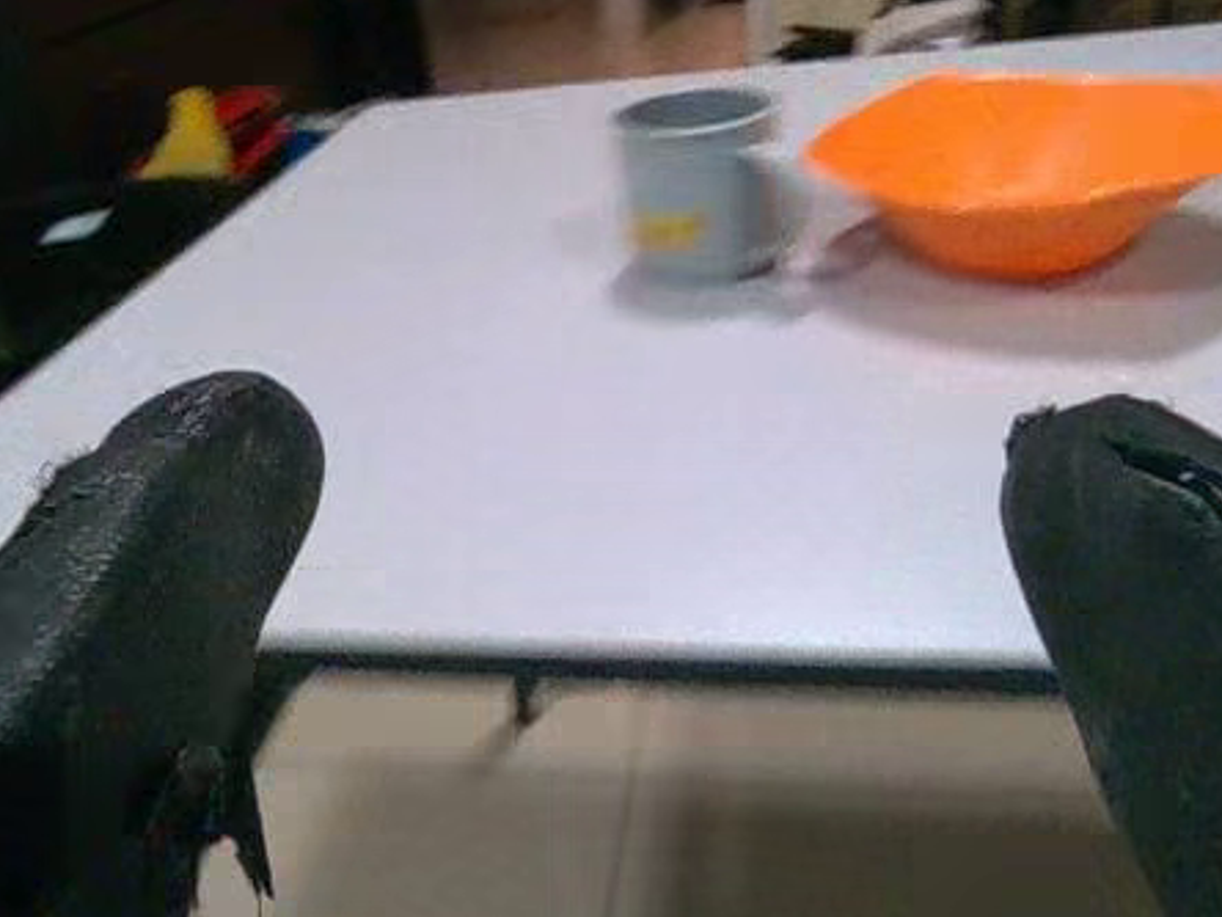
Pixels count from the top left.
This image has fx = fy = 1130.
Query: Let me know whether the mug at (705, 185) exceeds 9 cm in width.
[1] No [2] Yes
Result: 1
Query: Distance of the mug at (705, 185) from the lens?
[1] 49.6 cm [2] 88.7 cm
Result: 1
